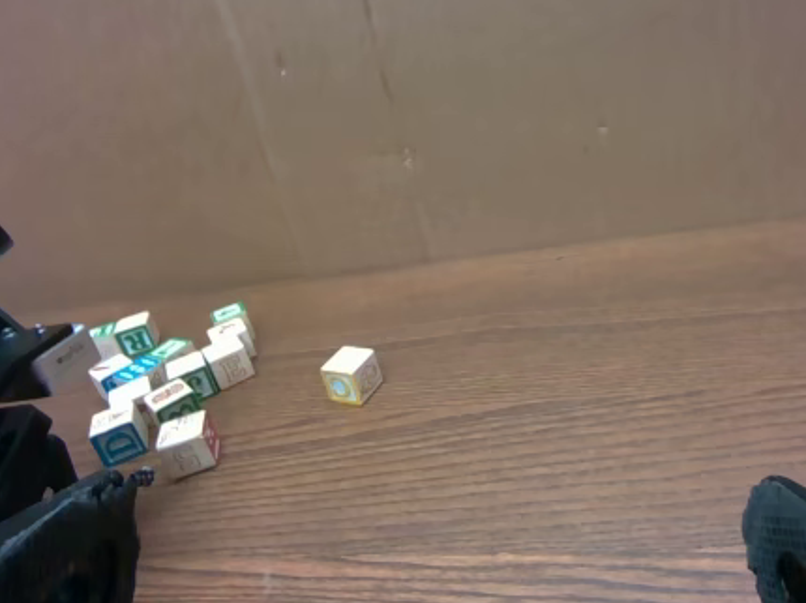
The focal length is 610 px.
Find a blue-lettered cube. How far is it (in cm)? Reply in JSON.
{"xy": [117, 424], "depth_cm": 43.2}
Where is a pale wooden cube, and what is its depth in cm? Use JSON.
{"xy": [351, 371], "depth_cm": 43.3}
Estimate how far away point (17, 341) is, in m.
0.314
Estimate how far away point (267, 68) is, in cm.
58.8
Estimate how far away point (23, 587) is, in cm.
6.6
